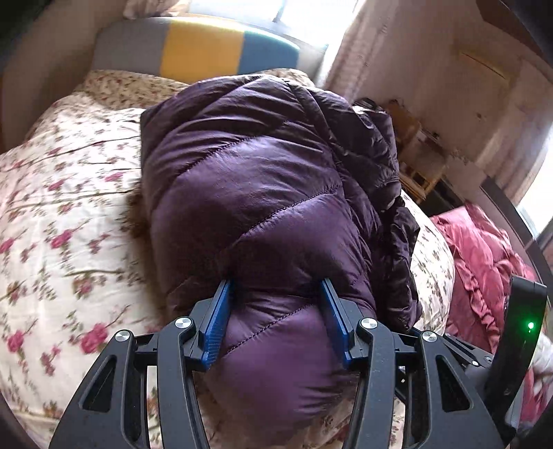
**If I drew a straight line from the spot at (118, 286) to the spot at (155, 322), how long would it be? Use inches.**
1.8 inches

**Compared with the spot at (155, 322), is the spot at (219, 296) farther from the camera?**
no

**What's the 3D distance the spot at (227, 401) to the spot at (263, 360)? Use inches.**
1.4 inches

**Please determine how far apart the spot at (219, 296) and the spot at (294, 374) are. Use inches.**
2.0 inches

